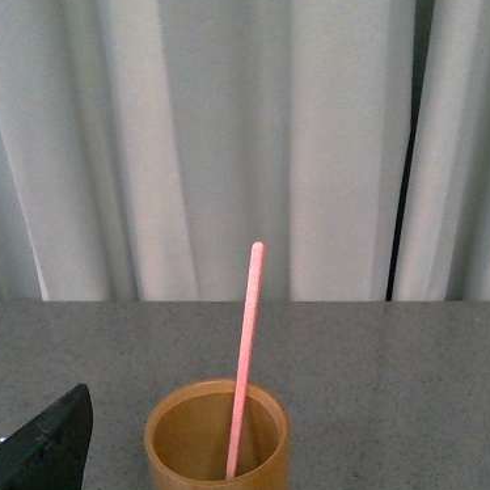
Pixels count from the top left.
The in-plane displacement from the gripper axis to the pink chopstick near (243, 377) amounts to 1 centimeter to the left and 14 centimeters down.
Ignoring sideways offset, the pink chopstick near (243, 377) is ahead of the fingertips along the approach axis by 17 centimeters.
